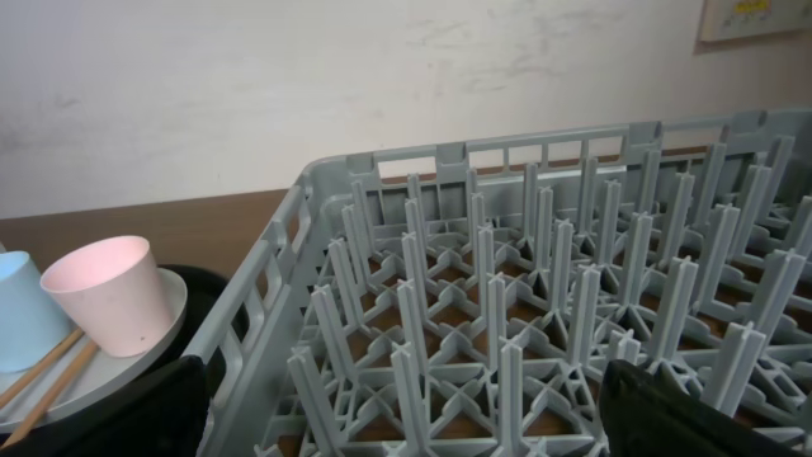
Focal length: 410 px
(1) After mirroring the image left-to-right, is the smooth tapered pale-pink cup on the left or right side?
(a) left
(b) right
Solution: (b) right
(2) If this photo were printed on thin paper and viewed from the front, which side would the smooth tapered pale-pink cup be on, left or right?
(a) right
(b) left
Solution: (b) left
